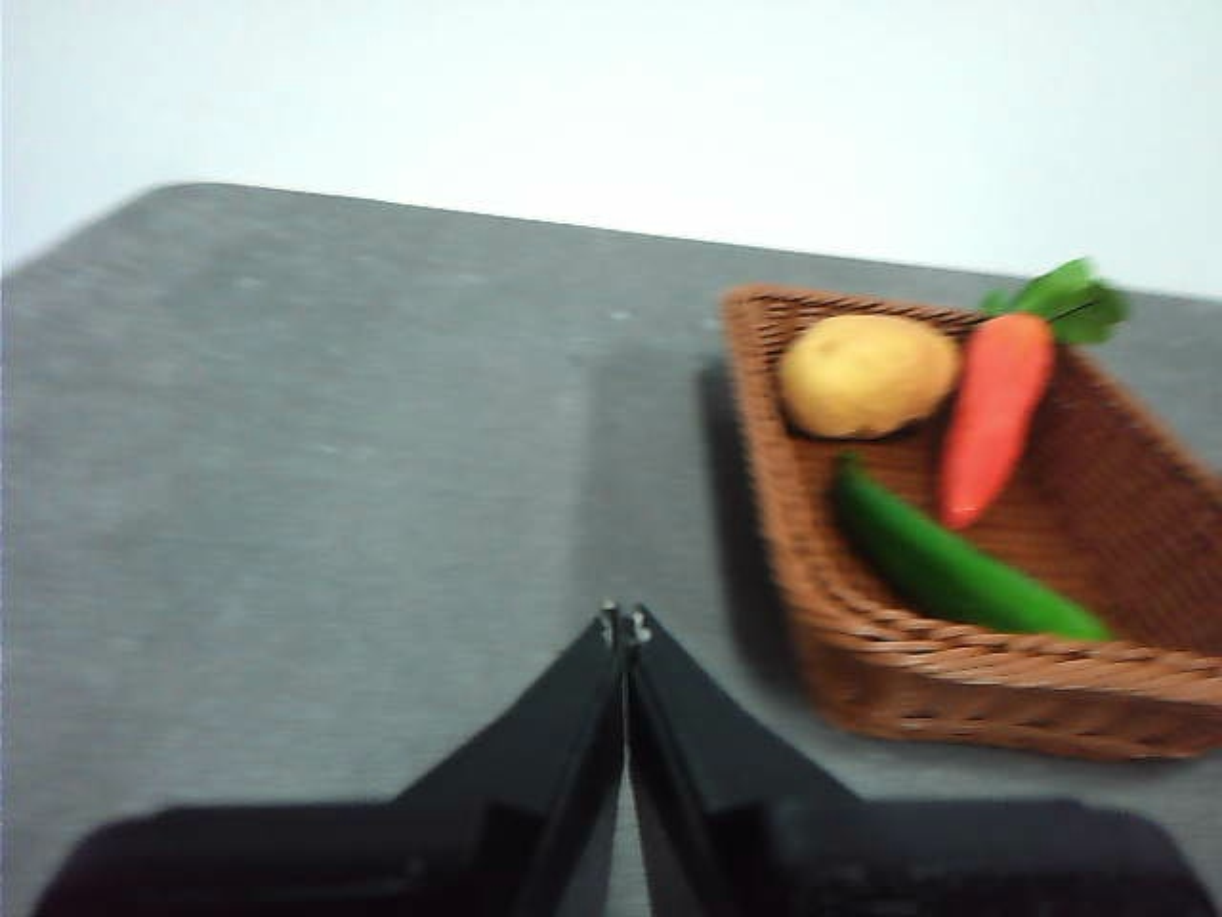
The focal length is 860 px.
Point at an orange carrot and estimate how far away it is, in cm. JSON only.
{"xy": [993, 409], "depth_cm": 41.0}
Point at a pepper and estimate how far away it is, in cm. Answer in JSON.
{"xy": [953, 568], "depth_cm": 31.4}
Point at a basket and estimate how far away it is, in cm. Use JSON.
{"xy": [917, 667], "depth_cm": 23.5}
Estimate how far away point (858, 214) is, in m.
0.72
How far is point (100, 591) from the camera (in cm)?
30.0
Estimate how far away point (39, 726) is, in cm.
25.2
